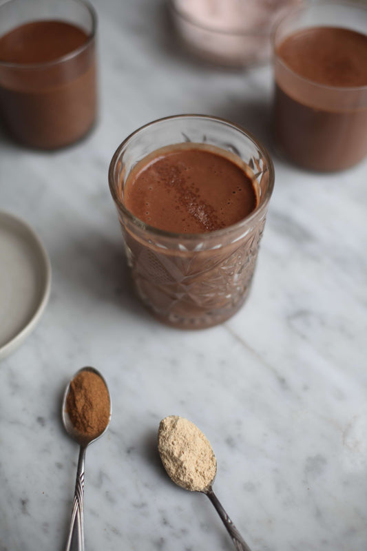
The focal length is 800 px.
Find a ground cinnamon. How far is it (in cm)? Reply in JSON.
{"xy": [88, 403], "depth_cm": 42.6}
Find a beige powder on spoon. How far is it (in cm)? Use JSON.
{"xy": [186, 454], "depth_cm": 40.6}
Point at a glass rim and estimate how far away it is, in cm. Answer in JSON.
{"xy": [206, 233], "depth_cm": 38.9}
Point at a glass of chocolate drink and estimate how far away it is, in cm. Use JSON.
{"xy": [191, 214], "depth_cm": 41.9}
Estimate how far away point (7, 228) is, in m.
0.487
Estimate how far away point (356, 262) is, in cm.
48.6
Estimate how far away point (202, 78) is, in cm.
57.8
